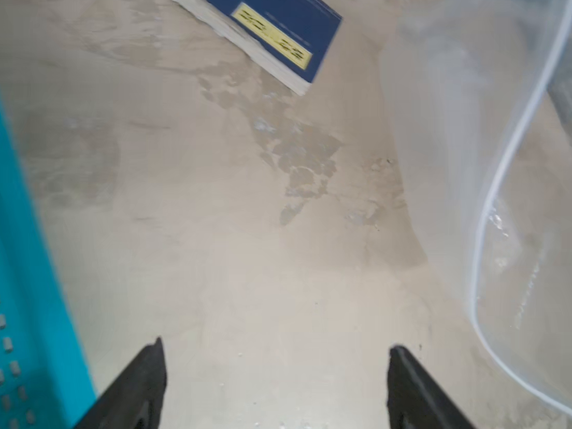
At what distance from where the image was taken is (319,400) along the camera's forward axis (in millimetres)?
321

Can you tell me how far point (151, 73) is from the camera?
1.028 ft

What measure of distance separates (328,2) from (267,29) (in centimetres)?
12.4

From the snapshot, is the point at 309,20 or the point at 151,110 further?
the point at 309,20

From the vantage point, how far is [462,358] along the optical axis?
39.3 centimetres

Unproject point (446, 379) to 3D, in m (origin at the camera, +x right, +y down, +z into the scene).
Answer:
(0.161, 0.153, 0.379)

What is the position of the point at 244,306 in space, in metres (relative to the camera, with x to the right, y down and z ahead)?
(-0.037, 0.072, 0.309)

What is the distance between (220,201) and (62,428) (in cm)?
18.2

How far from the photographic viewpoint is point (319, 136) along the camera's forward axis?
377 millimetres

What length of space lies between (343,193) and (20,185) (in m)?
0.28

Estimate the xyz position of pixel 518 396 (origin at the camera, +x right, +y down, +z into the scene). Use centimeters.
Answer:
(25.2, 18.1, 41.4)

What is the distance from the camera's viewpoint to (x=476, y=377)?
396mm

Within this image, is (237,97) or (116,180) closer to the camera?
(116,180)

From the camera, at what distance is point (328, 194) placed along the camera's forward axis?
366mm

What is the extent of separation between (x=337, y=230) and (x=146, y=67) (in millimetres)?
239

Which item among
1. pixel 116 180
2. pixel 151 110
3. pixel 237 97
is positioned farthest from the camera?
pixel 237 97

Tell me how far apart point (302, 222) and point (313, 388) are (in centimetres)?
13.5

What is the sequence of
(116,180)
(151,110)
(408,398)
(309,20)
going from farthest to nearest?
(309,20) → (151,110) → (116,180) → (408,398)

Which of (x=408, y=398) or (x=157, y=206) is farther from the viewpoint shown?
(x=157, y=206)

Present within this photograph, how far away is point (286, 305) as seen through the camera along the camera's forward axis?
32.5 centimetres

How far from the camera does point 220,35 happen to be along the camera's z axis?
0.35 metres

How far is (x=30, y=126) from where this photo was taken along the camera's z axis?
26.5cm

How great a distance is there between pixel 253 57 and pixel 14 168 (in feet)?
0.82
